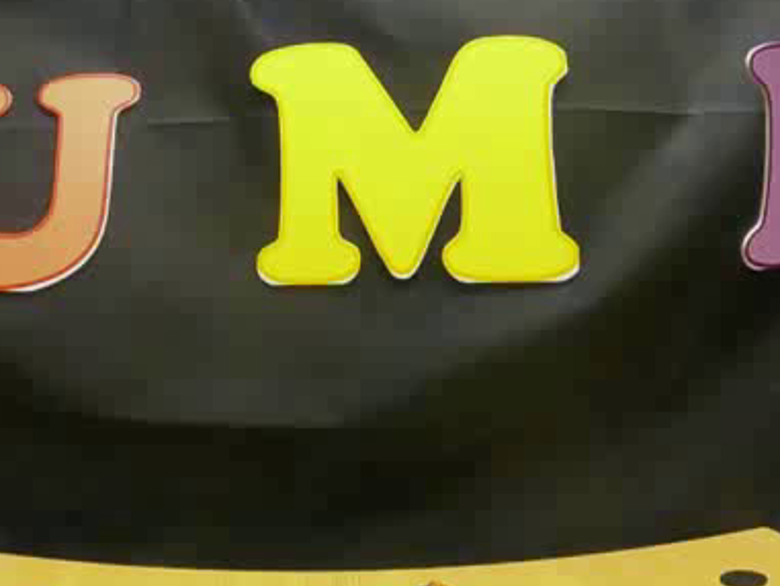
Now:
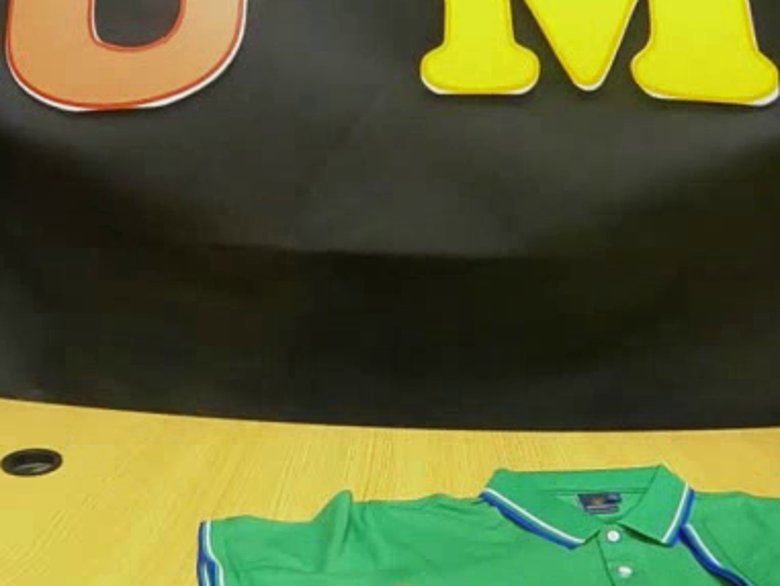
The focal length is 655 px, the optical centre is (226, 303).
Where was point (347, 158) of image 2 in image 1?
[188, 341]
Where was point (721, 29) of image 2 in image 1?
[527, 214]
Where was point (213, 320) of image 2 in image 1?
[74, 477]
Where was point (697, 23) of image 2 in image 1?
[505, 210]
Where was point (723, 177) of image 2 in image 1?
[526, 346]
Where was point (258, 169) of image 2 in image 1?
[112, 348]
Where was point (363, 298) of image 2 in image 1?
[203, 460]
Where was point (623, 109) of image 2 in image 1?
[435, 292]
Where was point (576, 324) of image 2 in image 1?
[393, 477]
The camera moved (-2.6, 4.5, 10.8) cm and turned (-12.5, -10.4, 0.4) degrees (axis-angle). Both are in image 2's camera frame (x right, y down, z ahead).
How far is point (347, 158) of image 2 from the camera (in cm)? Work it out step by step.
In image 1: (188, 341)
Lens distortion: too large to triangulate
Estimated depth ≈ 59.6 cm
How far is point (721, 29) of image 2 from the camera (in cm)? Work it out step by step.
In image 1: (527, 214)
Lens distortion: too large to triangulate
Estimated depth ≈ 43.9 cm
